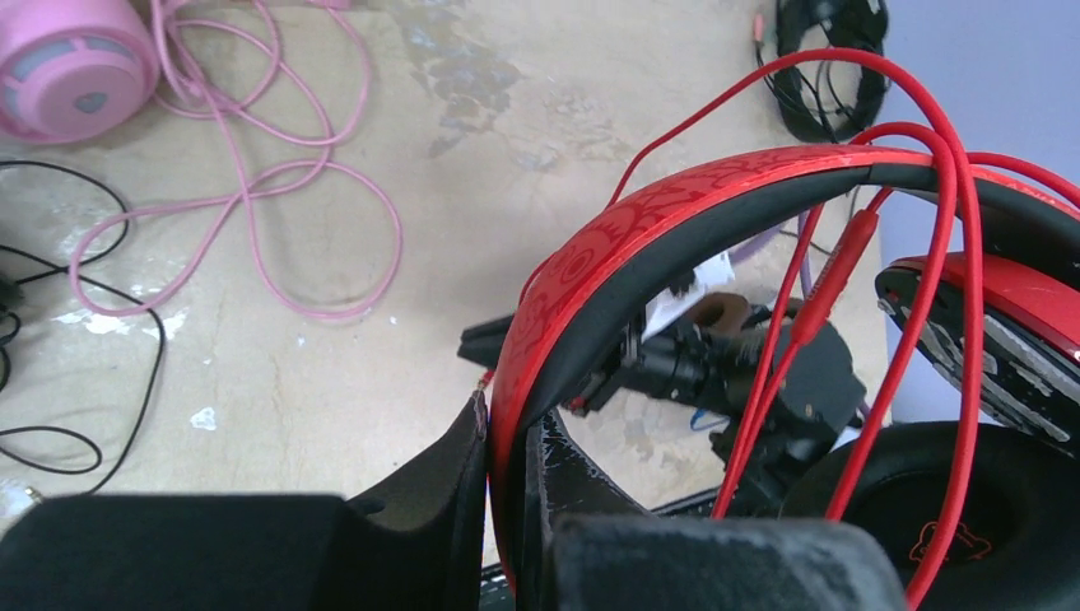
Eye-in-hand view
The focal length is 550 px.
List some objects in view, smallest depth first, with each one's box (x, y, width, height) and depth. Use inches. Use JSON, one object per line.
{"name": "pink headphones", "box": [0, 0, 160, 144], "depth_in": 11.5}
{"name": "black cable", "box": [754, 23, 120, 121], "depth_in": 25.5}

